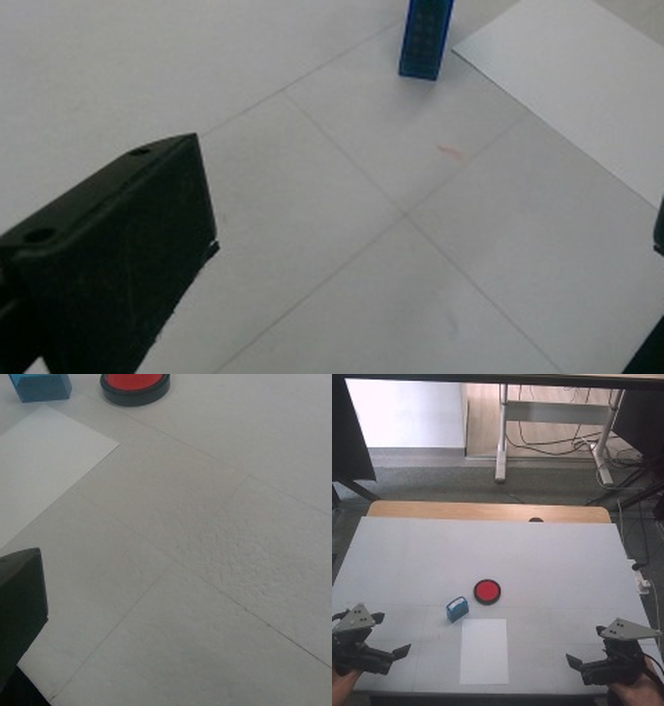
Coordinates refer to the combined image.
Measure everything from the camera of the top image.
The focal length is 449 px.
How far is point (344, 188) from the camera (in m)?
0.20
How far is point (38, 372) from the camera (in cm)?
15.1
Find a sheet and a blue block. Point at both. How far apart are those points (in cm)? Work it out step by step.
Sheet: at (608, 84), depth ≈ 25.2 cm
Blue block: at (427, 30), depth ≈ 21.1 cm
Offset in the image plane ≈ 10.6 cm
Depth offset = 25.2 - 21.1 = 4.1 cm
Total distance = √(offset in the image plane² + depth offset²) = √(10.6² + 4.1²) = 11.4 cm
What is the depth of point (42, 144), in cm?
19.5
